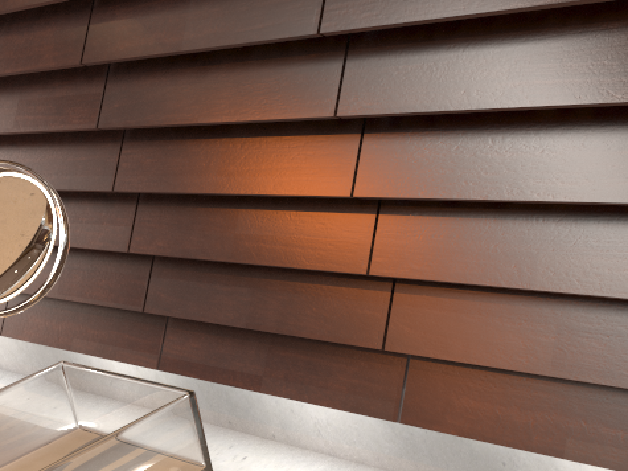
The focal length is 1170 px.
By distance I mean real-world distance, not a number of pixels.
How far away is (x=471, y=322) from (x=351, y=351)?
46cm

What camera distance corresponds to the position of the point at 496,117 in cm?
244

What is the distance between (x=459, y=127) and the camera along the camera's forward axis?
250 cm

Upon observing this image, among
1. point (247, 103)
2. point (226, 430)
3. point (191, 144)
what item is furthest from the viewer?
point (226, 430)

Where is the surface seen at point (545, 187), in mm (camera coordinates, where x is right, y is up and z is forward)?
(452, 95, 2313)

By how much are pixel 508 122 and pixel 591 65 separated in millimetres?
272

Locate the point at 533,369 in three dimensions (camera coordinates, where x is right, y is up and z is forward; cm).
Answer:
(46, -28, 248)

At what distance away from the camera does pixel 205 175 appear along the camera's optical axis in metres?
3.10

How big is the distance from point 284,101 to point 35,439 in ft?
4.06

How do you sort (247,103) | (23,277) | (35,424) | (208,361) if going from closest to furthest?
(23,277) < (35,424) < (247,103) < (208,361)

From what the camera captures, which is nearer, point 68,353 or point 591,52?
point 591,52

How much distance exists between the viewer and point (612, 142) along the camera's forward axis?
2227 millimetres

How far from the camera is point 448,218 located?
2598 millimetres

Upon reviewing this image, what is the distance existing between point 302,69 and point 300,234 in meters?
0.43

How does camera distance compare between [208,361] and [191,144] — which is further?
[208,361]

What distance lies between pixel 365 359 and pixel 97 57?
1134mm

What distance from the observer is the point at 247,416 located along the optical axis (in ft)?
11.8

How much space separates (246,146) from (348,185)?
0.41 m

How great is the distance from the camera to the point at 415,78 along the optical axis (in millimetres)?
2490

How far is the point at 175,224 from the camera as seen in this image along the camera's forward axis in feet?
10.9

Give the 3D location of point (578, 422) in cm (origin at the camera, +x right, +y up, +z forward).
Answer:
(55, -39, 249)

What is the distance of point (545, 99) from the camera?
2238 millimetres

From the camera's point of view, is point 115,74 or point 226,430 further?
point 226,430
